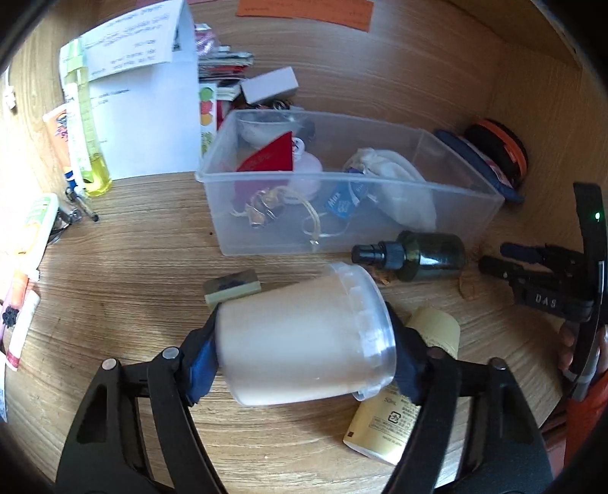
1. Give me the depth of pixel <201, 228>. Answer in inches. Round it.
about 8 in
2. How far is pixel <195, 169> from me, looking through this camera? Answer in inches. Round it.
about 10 in
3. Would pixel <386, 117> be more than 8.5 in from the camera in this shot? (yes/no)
yes
